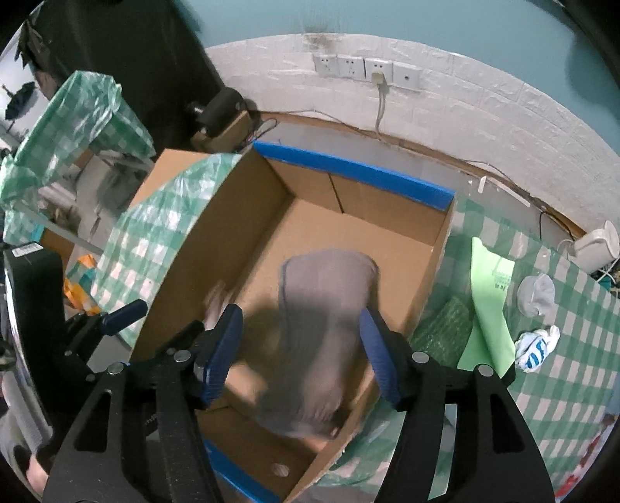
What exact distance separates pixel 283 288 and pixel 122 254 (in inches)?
15.02

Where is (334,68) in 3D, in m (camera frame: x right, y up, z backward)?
(0.106, 0.569, -0.581)

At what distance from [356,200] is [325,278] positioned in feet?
0.31

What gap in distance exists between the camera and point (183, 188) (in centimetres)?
40.3

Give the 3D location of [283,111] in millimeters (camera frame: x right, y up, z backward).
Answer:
(-75, 595, -893)

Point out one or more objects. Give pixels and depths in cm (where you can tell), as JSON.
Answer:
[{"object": "blurred grey towel", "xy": [322, 310], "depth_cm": 24.0}, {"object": "light green cloth", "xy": [488, 302], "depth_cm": 22.0}, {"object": "grey sock", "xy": [537, 294]}, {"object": "blue-white sock", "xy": [537, 346]}]

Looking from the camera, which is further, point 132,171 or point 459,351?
point 132,171

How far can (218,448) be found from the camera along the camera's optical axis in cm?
15.6

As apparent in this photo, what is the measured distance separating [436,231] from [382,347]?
181 millimetres

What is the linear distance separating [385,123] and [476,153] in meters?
0.33

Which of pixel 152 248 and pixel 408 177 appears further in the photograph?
pixel 152 248

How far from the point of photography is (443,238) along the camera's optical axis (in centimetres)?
15.8

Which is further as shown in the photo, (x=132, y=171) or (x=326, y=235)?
(x=132, y=171)

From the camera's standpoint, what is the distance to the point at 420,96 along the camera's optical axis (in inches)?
20.65

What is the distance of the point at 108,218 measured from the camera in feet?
3.53

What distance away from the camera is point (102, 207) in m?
1.14

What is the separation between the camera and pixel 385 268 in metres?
0.27

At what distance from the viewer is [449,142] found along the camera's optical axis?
61.1 centimetres
